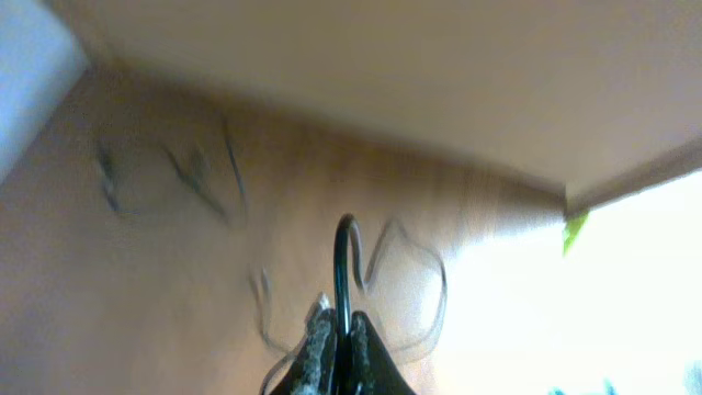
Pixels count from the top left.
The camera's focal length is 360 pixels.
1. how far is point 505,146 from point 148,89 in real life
0.557 m.
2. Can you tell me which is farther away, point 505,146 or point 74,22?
Point 74,22.
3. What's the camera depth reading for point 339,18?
0.360 m.
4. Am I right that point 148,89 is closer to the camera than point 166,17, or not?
No.
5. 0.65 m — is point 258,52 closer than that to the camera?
Yes.
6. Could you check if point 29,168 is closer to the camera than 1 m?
Yes.
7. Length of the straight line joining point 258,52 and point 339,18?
0.147 m.
